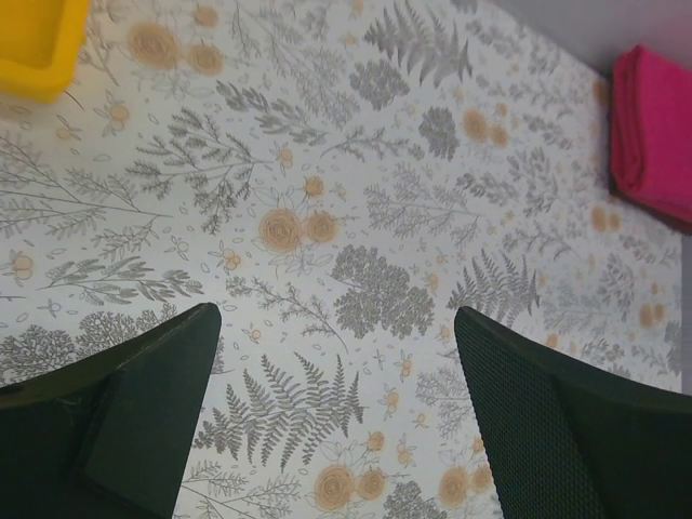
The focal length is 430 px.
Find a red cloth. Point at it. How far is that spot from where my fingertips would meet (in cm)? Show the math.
Where the fingertips would meet: at (333, 314), depth ≈ 14.9 cm
Red cloth: at (652, 87), depth ≈ 60.0 cm
Ahead = object depth − fingertip depth = 60.0 − 14.9 = 45.1 cm
Right of the fingertips ≈ 45.3 cm
Down from the fingertips ≈ -27.1 cm
Straight-line distance = √(ahead² + right² + down²) = √(45.1² + 45.3² + (-27.1)²) = 69.4 cm
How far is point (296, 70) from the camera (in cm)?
40.2
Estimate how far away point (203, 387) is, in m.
0.137
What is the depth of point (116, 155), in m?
0.322
